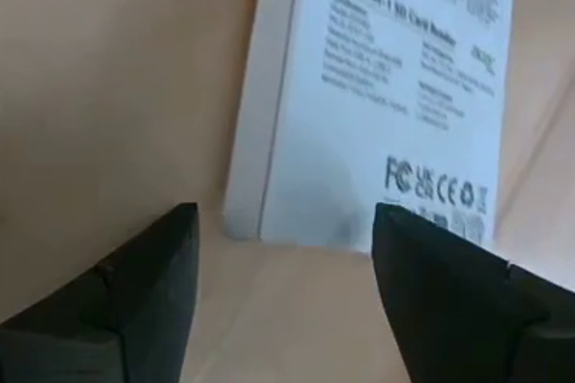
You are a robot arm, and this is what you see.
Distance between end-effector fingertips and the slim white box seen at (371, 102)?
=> roughly 3 centimeters
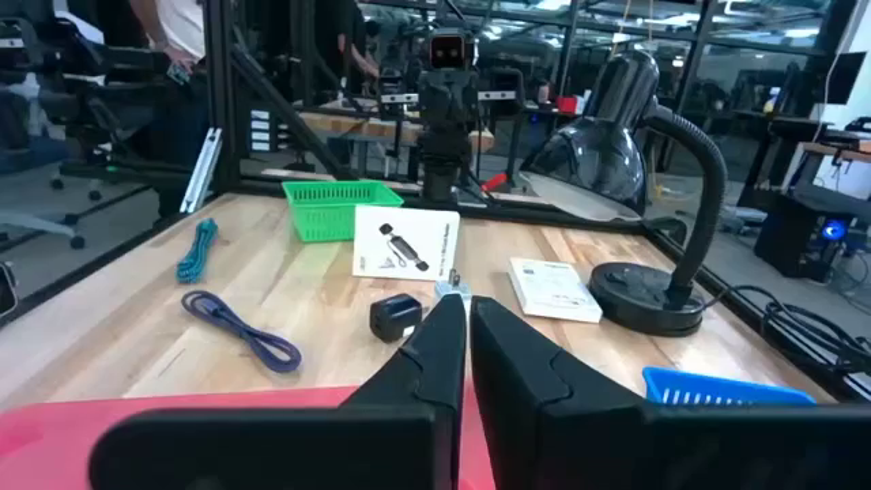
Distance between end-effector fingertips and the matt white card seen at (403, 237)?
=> roughly 40 centimeters
